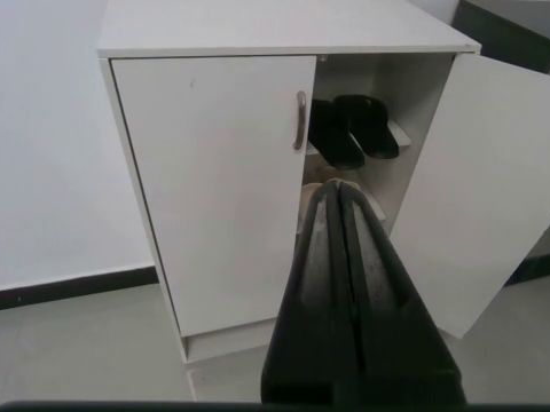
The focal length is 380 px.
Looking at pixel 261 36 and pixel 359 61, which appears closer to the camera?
pixel 261 36

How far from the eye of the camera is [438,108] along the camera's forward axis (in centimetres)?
61.2

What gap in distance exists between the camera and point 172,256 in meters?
0.661

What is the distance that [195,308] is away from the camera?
2.588ft

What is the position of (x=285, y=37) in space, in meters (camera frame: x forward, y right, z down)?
(0.479, 0.015, -0.215)

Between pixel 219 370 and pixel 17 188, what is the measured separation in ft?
2.066

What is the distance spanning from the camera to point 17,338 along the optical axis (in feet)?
3.368

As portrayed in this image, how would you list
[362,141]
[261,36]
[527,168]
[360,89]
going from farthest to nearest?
[360,89] → [362,141] → [527,168] → [261,36]

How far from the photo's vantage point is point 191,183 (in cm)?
56.6

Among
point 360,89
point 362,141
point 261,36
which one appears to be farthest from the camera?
point 360,89

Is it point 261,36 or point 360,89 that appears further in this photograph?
point 360,89

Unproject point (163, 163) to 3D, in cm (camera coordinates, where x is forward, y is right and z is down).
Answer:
(52.8, -15.1, -5.9)

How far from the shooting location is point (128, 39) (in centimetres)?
43.3

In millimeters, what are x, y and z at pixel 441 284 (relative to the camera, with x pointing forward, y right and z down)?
(825, 382, 180)

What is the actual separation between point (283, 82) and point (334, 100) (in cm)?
32.0

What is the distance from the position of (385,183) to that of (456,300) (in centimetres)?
31.7

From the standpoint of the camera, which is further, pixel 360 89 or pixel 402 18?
pixel 360 89

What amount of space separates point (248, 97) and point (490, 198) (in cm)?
46.6

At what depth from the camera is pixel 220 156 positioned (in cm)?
54.7

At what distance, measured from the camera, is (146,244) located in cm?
105.3

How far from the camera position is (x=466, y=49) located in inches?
20.94

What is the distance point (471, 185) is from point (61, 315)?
1085 millimetres

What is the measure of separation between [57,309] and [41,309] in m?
0.042
